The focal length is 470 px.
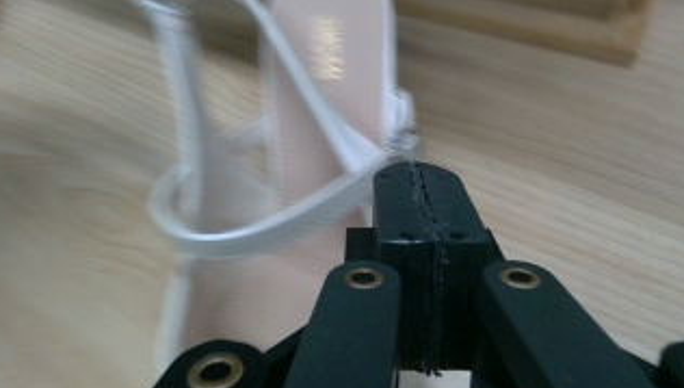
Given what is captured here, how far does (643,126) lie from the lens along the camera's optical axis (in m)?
0.20

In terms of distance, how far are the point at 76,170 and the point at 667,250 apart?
0.871 ft

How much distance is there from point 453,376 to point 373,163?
0.248 feet

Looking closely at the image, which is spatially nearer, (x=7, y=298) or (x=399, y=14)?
(x=7, y=298)

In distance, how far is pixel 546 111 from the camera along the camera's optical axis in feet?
0.70

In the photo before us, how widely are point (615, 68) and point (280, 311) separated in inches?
7.80

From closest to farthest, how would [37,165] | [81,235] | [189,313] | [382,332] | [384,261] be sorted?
[382,332] < [384,261] < [189,313] < [81,235] < [37,165]

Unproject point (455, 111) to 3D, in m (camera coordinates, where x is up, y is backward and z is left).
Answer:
(0.040, -0.224, -0.055)

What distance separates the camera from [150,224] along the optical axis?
0.702ft

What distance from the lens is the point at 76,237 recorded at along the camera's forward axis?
21.6cm

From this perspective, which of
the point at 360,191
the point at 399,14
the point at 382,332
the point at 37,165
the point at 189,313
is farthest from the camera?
the point at 399,14

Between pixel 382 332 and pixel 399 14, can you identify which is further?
pixel 399 14

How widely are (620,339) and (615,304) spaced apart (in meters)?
0.01

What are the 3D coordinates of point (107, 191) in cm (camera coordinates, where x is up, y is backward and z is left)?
(0.1, -23.0, 11.1)

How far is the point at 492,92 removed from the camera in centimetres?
22.8

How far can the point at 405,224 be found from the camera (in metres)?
0.09

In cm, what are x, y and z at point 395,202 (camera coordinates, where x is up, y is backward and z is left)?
(-0.2, -9.5, -1.1)

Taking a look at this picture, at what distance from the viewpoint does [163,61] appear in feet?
0.93

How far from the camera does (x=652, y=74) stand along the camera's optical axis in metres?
0.22

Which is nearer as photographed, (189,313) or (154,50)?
(189,313)

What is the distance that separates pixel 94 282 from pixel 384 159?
5.35 inches

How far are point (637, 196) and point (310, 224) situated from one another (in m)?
0.14

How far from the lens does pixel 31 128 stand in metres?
0.27
